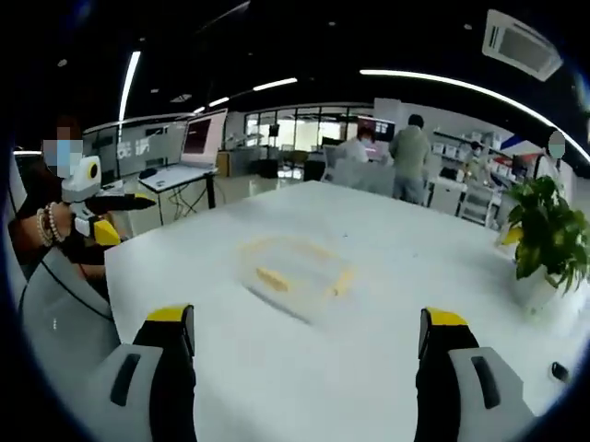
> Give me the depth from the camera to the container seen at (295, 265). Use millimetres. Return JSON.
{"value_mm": 416}
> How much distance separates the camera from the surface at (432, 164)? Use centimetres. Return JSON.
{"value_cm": 232.6}
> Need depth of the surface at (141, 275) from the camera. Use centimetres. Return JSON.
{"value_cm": 31.7}
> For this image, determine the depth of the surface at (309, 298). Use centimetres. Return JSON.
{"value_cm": 32.8}
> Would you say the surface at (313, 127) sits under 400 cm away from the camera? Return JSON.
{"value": false}
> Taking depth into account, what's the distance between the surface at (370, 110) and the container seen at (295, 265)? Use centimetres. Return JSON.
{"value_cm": 621.7}
